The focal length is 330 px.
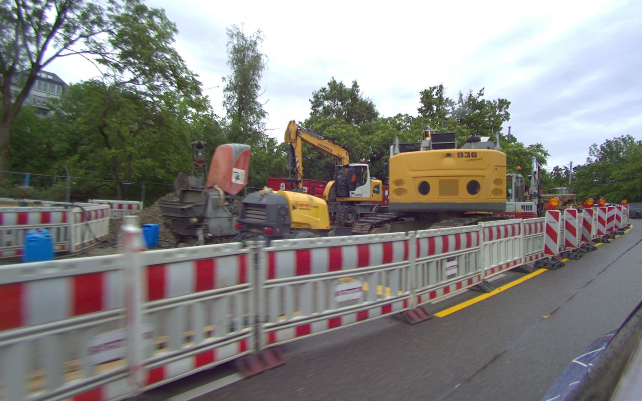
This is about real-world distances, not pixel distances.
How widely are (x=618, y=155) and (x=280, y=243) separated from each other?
68.6 metres

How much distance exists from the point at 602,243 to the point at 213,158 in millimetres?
13345

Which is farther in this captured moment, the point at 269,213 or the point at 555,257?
the point at 555,257

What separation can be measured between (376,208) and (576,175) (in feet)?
186

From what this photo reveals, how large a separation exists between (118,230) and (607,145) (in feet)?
239

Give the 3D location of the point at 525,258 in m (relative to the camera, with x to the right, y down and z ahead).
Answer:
(4.53, 1.28, 7.19)

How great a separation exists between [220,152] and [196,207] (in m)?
1.98

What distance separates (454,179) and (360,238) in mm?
2923

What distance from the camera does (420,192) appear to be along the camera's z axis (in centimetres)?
861

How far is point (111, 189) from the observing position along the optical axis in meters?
20.5

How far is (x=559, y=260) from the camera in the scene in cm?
840

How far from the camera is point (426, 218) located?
9924 mm

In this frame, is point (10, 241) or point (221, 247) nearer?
point (10, 241)

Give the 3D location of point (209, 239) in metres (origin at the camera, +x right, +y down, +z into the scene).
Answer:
(-2.86, 1.10, 8.84)

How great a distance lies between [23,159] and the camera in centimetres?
3593

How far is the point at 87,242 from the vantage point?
27.1ft

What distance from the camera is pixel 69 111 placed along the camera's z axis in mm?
35024

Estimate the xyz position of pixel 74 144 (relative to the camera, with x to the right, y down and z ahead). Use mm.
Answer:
(-29312, -6021, 40112)

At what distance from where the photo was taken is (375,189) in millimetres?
17859

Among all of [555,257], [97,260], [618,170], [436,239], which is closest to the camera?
[436,239]

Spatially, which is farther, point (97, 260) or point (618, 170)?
point (618, 170)

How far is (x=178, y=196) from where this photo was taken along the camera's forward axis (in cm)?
905

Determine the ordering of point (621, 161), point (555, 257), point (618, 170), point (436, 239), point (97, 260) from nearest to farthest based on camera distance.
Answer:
1. point (436, 239)
2. point (97, 260)
3. point (555, 257)
4. point (618, 170)
5. point (621, 161)
